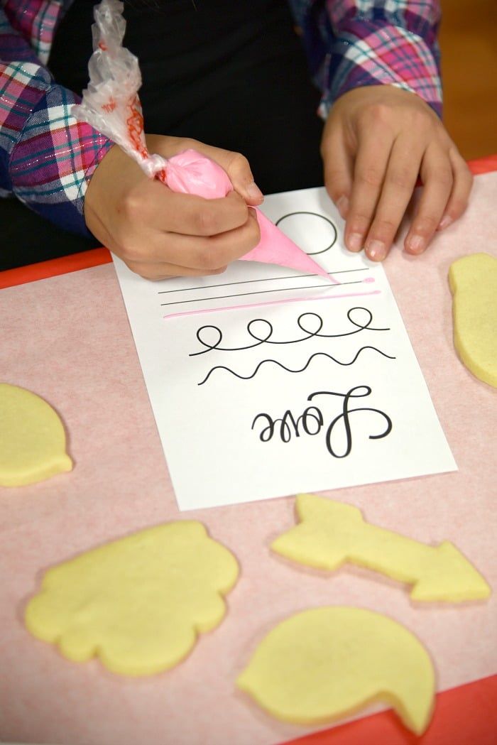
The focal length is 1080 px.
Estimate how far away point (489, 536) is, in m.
0.530
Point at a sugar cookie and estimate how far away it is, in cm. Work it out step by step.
Location: (377, 552)
Edge pixels: (297, 525), (490, 591)
Apparent size = √((490 − 297)² + (591 − 525)²) = 204 px
Actual size ≈ 9.8 cm
Distance from the camera = focal length × actual size / apparent size = 1080 × 9.8 / 204 = 51.9 cm
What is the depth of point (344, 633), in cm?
49.2
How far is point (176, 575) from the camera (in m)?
0.505
